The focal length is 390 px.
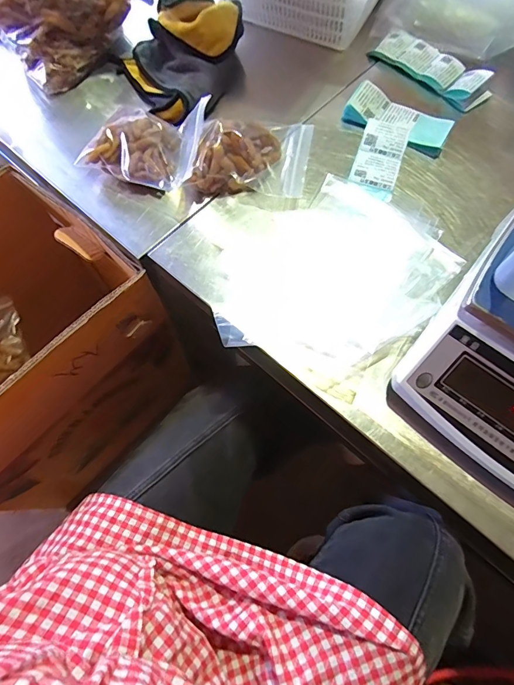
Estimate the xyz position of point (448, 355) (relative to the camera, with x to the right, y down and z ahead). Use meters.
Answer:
(0.193, 0.013, 0.395)

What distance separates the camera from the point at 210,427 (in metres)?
0.527

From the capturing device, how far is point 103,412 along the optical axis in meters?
0.718

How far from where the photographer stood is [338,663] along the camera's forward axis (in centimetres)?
36.4

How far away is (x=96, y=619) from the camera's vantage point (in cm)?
34.4

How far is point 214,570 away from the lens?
40.6 centimetres

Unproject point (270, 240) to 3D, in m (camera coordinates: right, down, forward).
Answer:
(0.018, -0.134, 0.520)

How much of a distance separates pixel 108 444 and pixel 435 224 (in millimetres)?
729

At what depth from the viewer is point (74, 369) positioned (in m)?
0.557

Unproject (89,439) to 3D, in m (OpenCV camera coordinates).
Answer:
(-0.317, 0.183, 0.742)

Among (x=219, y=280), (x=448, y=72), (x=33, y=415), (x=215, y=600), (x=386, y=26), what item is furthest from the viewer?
(x=386, y=26)

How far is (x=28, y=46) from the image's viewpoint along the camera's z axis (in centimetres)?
57.7

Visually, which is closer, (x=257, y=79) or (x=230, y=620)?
(x=230, y=620)

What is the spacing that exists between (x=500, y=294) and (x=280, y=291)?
0.239m

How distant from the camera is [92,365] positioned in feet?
1.930

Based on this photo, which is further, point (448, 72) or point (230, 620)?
point (448, 72)

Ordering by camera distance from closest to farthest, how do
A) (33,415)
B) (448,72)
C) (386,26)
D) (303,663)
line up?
(303,663)
(33,415)
(448,72)
(386,26)

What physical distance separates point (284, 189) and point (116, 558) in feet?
1.565

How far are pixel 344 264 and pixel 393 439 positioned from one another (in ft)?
0.744

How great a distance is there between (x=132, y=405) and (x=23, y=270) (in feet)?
1.053

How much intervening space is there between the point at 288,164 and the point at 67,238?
13.77 inches

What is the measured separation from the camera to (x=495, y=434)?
0.393 m

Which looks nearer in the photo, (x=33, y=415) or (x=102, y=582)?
(x=102, y=582)
